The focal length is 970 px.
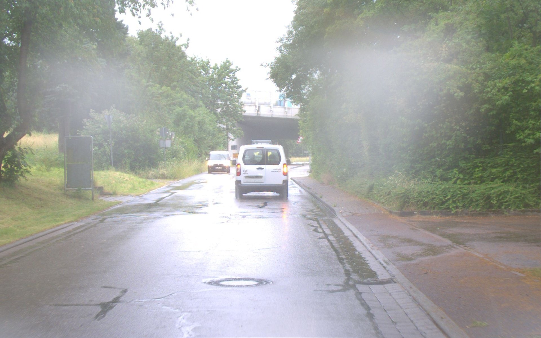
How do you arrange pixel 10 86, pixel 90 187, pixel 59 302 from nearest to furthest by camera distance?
pixel 59 302 → pixel 10 86 → pixel 90 187

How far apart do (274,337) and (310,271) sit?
4.69 m

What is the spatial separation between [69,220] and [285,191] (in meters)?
11.6

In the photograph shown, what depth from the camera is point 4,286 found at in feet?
37.4

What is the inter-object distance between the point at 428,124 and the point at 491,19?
4.07m

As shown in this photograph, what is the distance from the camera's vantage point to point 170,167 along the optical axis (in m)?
57.1

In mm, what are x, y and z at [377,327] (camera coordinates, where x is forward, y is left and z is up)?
(8240, -930, -1375)

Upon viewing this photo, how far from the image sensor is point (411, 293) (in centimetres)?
1045

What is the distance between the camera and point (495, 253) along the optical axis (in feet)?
45.2

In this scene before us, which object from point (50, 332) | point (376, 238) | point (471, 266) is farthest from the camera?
point (376, 238)

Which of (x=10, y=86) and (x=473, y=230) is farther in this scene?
(x=10, y=86)

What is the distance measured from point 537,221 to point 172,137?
4137 cm

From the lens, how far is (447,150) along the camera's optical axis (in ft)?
74.2

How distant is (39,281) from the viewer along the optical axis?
37.6ft

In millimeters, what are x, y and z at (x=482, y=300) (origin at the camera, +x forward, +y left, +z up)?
(9597, -2130, -1336)

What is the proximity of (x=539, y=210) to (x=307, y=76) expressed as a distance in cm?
2234

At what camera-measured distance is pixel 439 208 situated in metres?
21.9

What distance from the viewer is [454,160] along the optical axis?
22604mm

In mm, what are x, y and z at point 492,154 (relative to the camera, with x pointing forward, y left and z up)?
(22659, -5261, 266)

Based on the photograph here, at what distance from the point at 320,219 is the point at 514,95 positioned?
16.9 feet

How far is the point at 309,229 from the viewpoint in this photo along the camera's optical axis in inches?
742

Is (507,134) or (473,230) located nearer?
(473,230)
